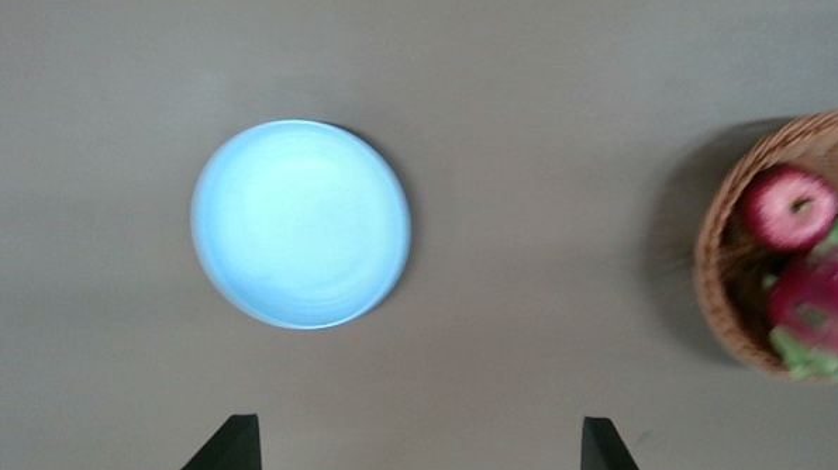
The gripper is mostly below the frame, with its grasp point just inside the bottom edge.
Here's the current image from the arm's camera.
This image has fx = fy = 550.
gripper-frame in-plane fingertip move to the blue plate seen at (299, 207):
5.5 inches to the left / 2.5 inches up
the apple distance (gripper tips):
15.8 inches
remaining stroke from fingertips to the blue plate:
14.4 inches
